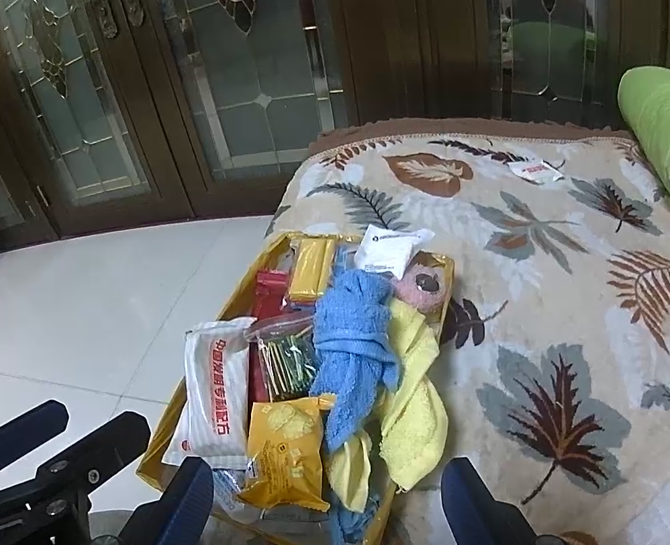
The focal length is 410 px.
The range from the camera to the blue towel at (x=352, y=337) is 27.3 centimeters.
Measured from the camera, the farther of the yellow towel at (x=416, y=404) and the bed at (x=601, y=317) is the bed.
Pixel (x=78, y=337) has a depth from the camera of 112.4 centimeters.
The z-distance from the camera to pixel (x=182, y=480) is 9.5 centimeters.
Pixel (x=177, y=327) has a depth from the camera of 107.3 centimeters.
The distance between the lens and pixel (x=169, y=183) is 146.1 centimeters.
